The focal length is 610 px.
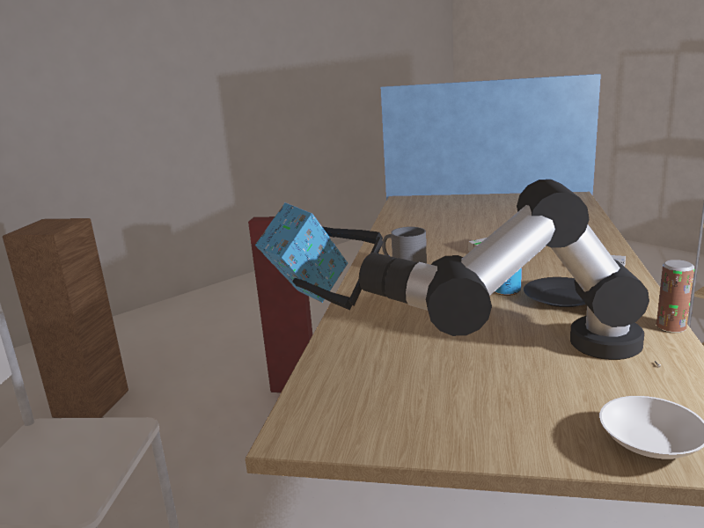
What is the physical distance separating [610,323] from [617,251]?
61.5cm

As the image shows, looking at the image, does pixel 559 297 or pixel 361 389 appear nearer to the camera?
pixel 361 389

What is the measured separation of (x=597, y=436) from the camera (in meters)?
0.89

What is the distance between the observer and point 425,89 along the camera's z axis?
7.272ft

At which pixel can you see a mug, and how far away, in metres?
[407,245], 1.518 metres

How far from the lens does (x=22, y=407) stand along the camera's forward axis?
1.77m

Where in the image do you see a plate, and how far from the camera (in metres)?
(554,291), 1.384 metres

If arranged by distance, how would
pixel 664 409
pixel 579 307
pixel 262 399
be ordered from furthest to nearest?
pixel 262 399
pixel 579 307
pixel 664 409

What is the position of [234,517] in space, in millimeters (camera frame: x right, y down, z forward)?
(-391, 845, 2019)

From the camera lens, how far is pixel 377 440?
91.6cm

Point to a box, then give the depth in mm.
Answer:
[302, 249], 1047 mm

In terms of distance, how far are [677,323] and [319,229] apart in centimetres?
70.4

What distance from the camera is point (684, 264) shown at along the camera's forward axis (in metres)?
1.14

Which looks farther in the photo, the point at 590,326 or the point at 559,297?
the point at 559,297

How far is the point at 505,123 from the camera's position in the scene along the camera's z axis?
2205mm

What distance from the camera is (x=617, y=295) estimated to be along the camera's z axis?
41.53 inches

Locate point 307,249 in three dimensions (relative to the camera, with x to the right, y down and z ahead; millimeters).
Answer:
(-78, -25, 1060)

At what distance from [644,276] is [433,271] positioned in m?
0.74

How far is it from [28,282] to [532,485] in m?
2.25

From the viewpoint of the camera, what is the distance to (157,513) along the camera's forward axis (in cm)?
206.4

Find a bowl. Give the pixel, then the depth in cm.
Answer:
(653, 427), 89.4 cm
